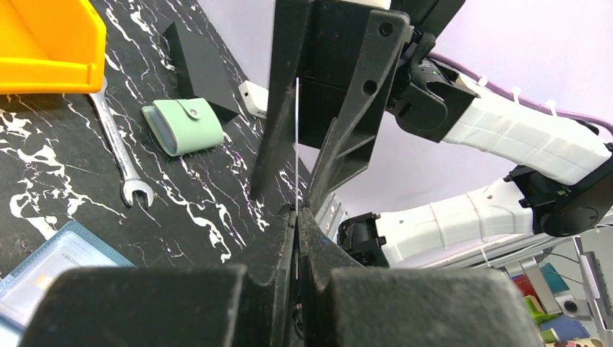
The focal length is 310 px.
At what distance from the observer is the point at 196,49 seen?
0.540 m

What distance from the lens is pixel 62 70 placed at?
28.4cm

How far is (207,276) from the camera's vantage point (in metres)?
0.033

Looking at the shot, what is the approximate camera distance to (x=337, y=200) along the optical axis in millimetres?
796

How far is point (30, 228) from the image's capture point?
0.804ft

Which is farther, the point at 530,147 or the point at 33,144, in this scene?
the point at 530,147

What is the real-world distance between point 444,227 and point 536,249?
39.3 cm

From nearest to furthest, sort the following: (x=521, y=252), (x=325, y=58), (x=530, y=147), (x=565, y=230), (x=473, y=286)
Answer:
(x=473, y=286)
(x=325, y=58)
(x=530, y=147)
(x=565, y=230)
(x=521, y=252)

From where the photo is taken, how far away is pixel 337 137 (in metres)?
0.174

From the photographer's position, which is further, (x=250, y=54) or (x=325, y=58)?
(x=250, y=54)

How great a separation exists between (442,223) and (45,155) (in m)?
0.459

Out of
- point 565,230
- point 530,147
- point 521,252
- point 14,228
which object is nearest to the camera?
point 14,228

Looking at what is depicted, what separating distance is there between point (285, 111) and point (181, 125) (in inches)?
10.34

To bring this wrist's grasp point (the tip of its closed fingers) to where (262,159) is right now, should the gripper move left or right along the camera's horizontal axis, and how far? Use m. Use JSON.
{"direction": "left", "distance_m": 0.020}

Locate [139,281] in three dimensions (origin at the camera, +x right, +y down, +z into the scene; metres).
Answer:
(-0.017, 0.011, 0.033)

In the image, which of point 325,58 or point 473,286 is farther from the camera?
point 325,58

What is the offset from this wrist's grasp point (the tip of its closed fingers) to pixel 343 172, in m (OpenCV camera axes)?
(0.030, -0.020, 0.058)

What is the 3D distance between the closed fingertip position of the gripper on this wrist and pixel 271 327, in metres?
0.094

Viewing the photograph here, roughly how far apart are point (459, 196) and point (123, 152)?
43.7 cm

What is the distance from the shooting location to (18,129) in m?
0.271

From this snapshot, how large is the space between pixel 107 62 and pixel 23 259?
26.4 centimetres

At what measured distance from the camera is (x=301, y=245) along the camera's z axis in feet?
0.311

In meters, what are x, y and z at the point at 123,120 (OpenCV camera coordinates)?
(-0.212, -0.067, 0.371)

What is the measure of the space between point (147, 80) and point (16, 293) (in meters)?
0.312

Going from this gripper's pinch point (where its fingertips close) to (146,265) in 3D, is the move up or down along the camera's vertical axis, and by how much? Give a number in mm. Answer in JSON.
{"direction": "down", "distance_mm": 71}

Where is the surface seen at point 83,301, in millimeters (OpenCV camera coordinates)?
(-22, 13, 31)

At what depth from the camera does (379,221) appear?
469 mm
